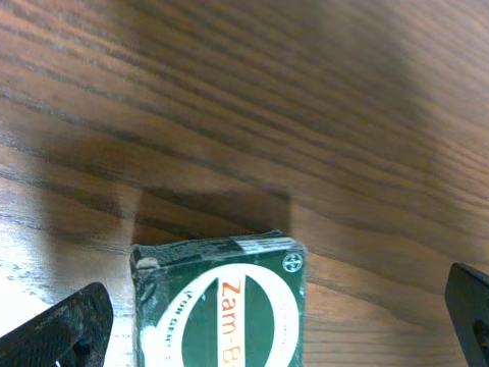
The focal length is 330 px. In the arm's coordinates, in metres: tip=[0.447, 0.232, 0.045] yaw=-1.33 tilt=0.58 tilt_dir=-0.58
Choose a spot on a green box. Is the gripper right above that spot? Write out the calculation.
Green box: at (221, 285)
Where the gripper would land: (245, 284)
Offset right in the image ≈ -0.008 m
Offset up in the image ≈ 0.001 m
Image right, in the arm's axes = (cos(yaw), sin(yaw)) = (cos(-1.33), sin(-1.33)) = (0.238, -0.971)
Image up, in the arm's axes = (-sin(yaw), cos(yaw)) = (0.971, 0.238)
Move = offset right × image right + offset up × image up = -0.008 × (0.238, -0.971) + 0.001 × (0.971, 0.238) = (-0.001, 0.008) m
Target = tip + move = (0.447, 0.232) + (-0.001, 0.008) = (0.446, 0.240) m
Length of the move = √((-0.001)² + 0.008²) = 0.008 m
Lined up (within 0.02 m)? 0.008 < 0.02, so yes
